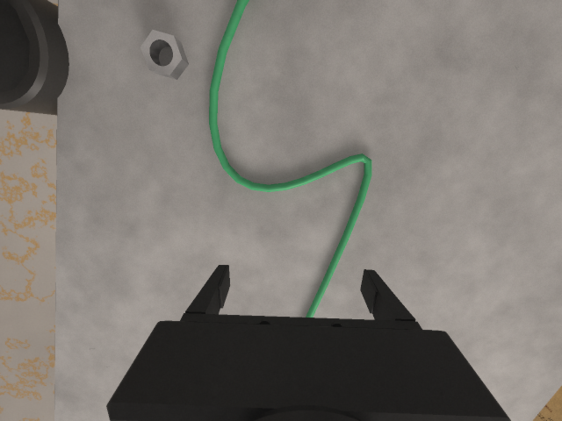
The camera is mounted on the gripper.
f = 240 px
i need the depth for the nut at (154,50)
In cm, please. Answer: 17.5 centimetres
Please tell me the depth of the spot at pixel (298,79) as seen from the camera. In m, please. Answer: 0.187 metres
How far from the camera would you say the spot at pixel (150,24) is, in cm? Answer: 17.6 centimetres
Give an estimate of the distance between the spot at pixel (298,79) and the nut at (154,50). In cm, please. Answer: 10.8 centimetres
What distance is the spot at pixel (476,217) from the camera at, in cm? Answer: 22.0 centimetres
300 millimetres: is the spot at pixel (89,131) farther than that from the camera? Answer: no
